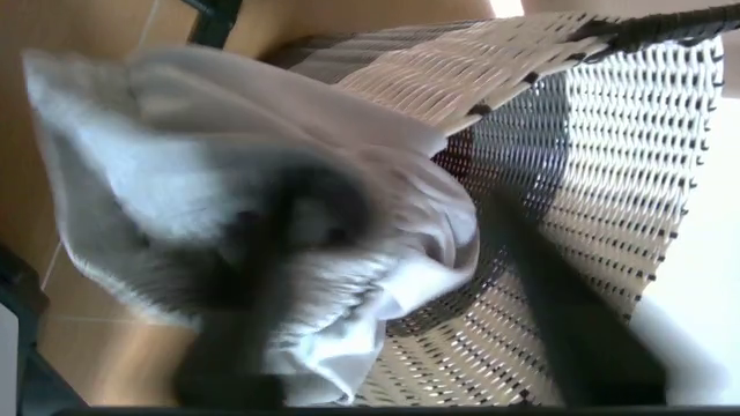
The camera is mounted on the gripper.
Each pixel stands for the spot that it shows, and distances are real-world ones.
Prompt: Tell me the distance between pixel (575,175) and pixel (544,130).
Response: roughly 81 mm

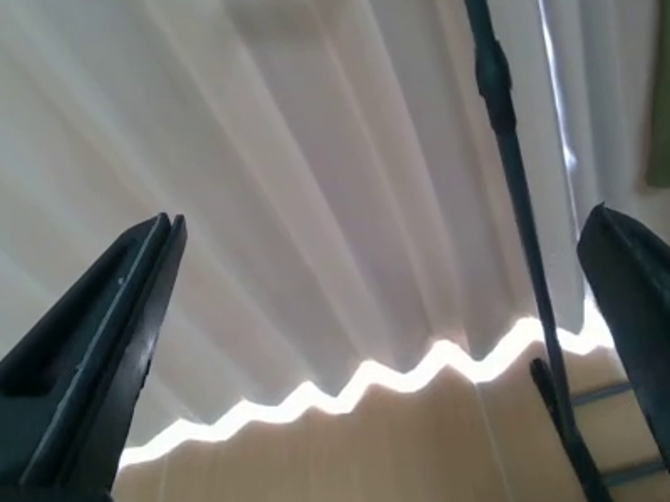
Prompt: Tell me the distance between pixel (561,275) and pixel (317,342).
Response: roughly 529 mm

